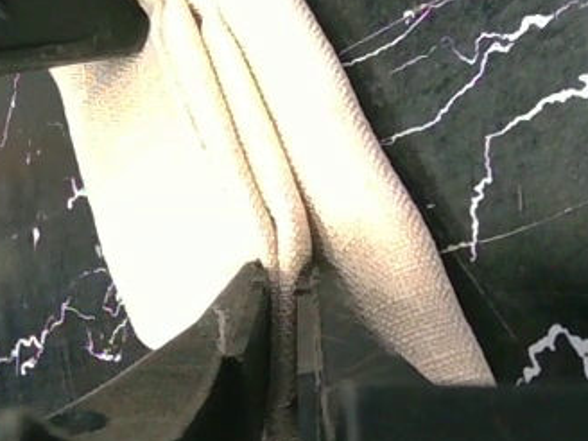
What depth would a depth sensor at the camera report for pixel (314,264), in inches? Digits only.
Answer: 5.9
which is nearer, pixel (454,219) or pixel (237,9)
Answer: pixel (454,219)
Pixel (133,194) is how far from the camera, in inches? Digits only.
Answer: 7.3
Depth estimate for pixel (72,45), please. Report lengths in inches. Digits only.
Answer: 6.7
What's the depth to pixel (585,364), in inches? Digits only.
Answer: 4.6
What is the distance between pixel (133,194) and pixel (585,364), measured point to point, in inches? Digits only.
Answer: 4.4
